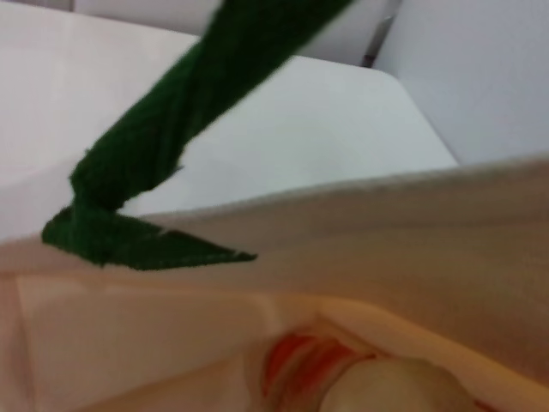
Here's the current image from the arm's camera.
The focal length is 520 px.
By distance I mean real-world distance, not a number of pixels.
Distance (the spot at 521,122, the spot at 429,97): 13.6 centimetres
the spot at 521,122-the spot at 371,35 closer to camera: The spot at 521,122
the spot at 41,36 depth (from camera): 47.7 centimetres
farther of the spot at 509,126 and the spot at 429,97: The spot at 429,97
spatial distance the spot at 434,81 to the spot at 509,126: 12.5 centimetres
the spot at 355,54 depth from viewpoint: 67.8 centimetres
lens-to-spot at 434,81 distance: 60.0 centimetres
